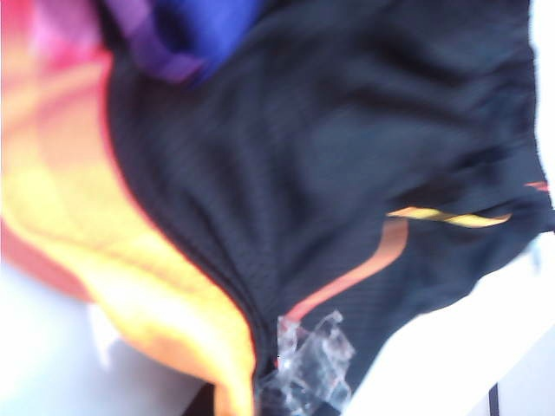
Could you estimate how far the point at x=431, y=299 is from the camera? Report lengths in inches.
Roughly 8.7 inches.
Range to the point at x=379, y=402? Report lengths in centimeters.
Roughly 20.3 centimeters.
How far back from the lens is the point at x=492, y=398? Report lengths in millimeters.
Roughly 320 millimeters.
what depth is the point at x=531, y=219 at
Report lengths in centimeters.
Roughly 29.9 centimeters.
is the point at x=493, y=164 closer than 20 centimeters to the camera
No.
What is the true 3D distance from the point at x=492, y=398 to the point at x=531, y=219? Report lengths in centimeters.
Roughly 14.8 centimeters.
